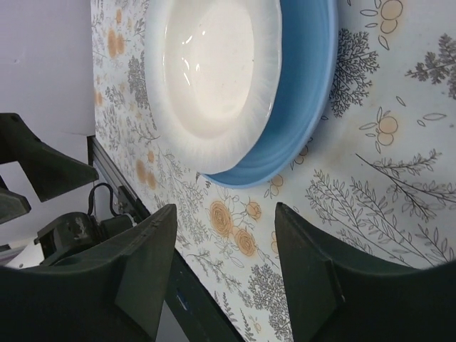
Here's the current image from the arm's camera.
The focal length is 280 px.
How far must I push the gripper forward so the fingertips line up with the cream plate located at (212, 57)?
Moving straight along its axis, the tool tip reaches the level of the cream plate located at (212, 57) after 16.1 cm.
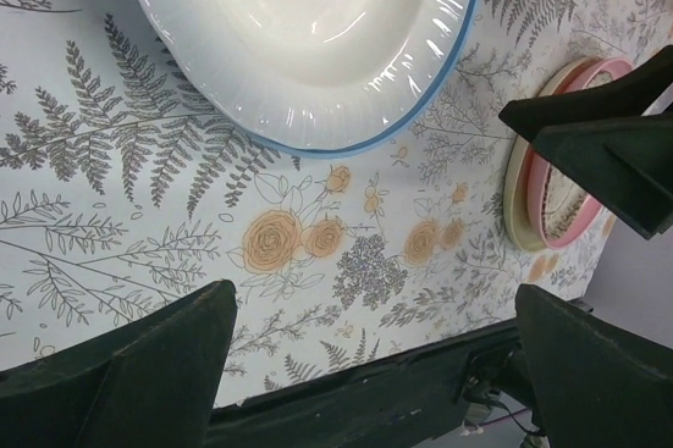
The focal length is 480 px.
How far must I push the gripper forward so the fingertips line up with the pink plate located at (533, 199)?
Moving straight along its axis, the tool tip reaches the level of the pink plate located at (533, 199) after 23.0 cm.
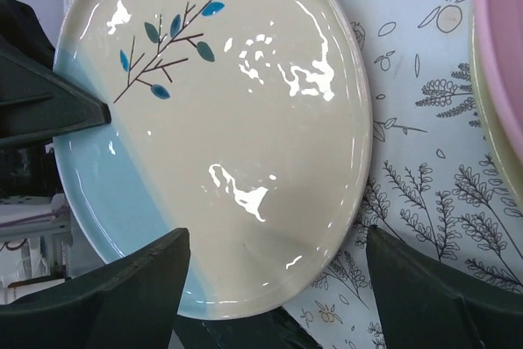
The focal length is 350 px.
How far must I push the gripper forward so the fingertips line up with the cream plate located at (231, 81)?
Moving straight along its axis, the tool tip reaches the level of the cream plate located at (231, 81) after 7.4 cm.
